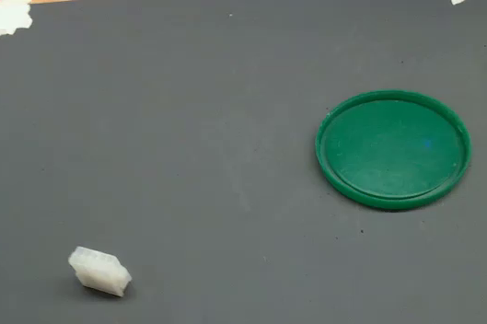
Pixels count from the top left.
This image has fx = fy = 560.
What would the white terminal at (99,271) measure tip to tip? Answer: 3.3 centimeters
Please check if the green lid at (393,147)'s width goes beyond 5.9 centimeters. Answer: yep
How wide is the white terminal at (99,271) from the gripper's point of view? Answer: 1.9 centimeters
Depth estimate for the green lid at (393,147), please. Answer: 32.9 centimeters
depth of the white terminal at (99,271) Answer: 28.4 centimeters
